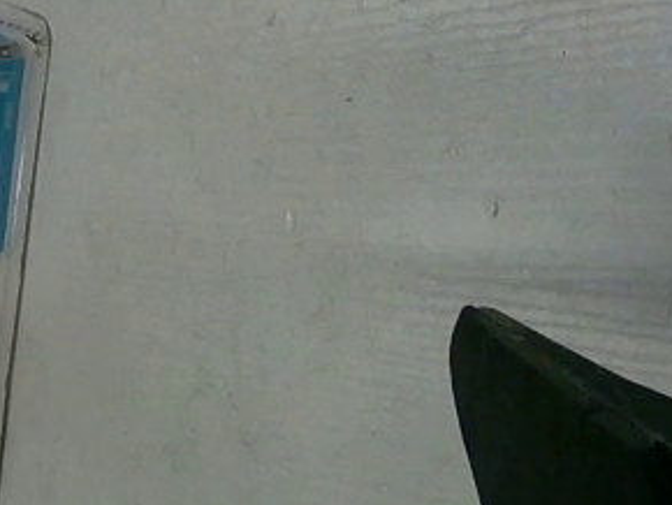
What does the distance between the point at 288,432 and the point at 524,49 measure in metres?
0.117

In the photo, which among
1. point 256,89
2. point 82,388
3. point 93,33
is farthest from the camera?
point 82,388

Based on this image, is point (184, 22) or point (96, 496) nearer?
point (184, 22)

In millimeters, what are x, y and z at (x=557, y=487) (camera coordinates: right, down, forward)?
(25, 26, 110)

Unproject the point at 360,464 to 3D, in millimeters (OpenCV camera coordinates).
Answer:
(5, 54, 240)

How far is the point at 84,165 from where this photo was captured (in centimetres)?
26.6

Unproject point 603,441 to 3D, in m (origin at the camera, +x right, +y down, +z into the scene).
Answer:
(0.026, 0.019, 0.097)

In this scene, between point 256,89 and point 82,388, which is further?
point 82,388

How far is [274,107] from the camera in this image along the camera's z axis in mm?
230

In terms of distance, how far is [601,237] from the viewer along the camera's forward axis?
0.649 feet

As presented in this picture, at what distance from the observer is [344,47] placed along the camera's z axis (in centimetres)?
21.7

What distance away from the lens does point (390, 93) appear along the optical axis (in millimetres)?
214

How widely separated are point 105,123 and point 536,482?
0.593 ft

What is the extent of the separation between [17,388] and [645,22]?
0.738ft

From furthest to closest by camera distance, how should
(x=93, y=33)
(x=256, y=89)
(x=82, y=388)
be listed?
(x=82, y=388) > (x=93, y=33) > (x=256, y=89)

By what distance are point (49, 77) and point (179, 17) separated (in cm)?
5.4

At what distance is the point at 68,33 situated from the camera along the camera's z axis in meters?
0.259

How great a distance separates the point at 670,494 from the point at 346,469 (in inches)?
6.45

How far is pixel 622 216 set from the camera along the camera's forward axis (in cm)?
19.5

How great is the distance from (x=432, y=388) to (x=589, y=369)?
110 mm

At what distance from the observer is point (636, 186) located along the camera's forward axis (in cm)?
19.2

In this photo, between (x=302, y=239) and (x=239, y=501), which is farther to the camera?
(x=239, y=501)

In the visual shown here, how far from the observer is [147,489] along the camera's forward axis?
281mm
